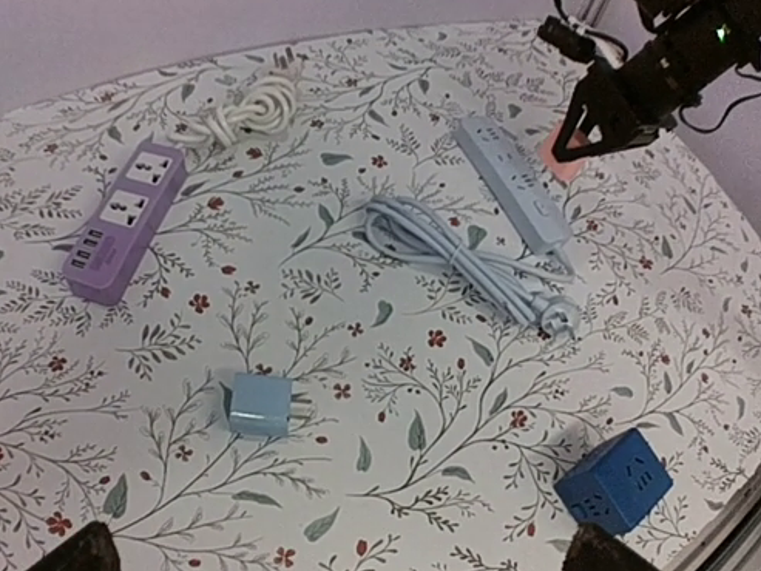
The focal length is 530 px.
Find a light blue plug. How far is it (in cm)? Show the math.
Pixel: (261, 398)
Edge pixels: (257, 436), (263, 376)
Span in the image = √((263 - 257)² + (436 - 376)²) = 60 px
Real span ≈ 4.3 cm
Distance from the camera = focal length · real span / span in the image = 530 · 4.3 / 60 = 38.0 cm
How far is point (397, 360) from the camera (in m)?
0.419
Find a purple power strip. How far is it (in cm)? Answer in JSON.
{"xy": [104, 260], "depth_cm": 39.4}
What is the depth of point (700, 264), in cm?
53.0
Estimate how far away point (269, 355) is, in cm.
40.6
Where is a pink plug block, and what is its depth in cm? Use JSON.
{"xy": [564, 172], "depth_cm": 45.8}
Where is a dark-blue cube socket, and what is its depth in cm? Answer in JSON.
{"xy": [612, 491], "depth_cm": 32.2}
